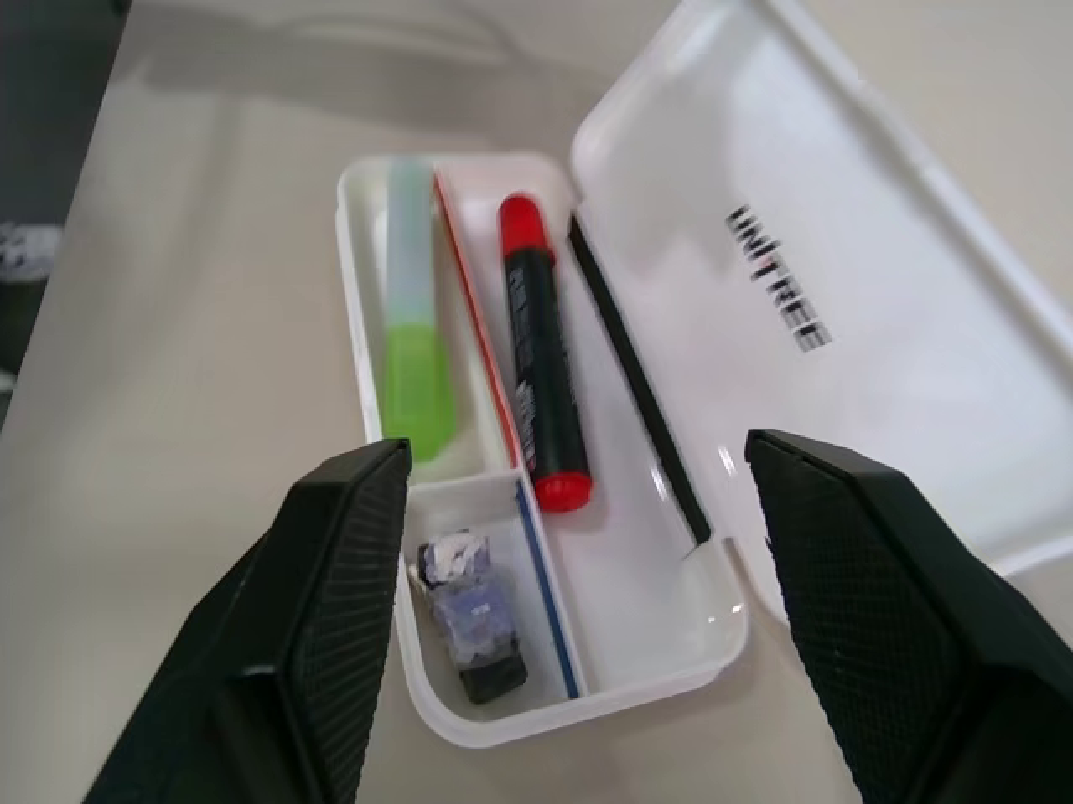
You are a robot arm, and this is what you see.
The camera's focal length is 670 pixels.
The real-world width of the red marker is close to 1.7cm.
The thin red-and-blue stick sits 21.4cm from the camera.
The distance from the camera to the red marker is 21.1cm.
